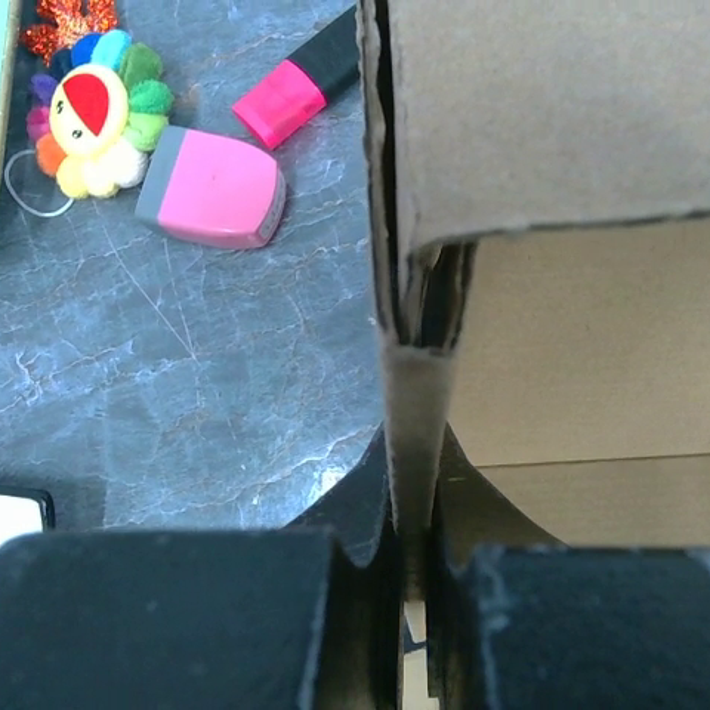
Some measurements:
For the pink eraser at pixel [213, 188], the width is 2 in.
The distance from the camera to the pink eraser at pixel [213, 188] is 9 in.
